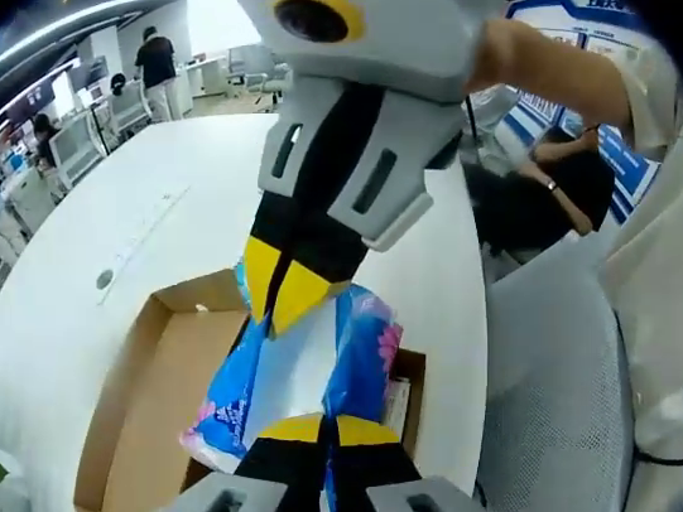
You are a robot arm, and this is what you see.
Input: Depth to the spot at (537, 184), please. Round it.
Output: 35 in
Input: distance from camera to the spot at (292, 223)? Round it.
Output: 4 in
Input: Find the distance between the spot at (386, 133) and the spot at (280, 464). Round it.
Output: 5 in
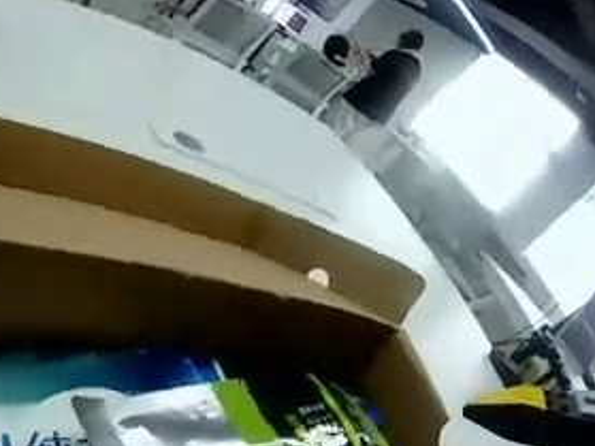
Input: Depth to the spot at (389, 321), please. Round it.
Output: 10 in
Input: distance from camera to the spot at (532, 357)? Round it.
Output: 40 in
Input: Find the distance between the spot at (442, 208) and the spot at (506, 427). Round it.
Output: 178 in
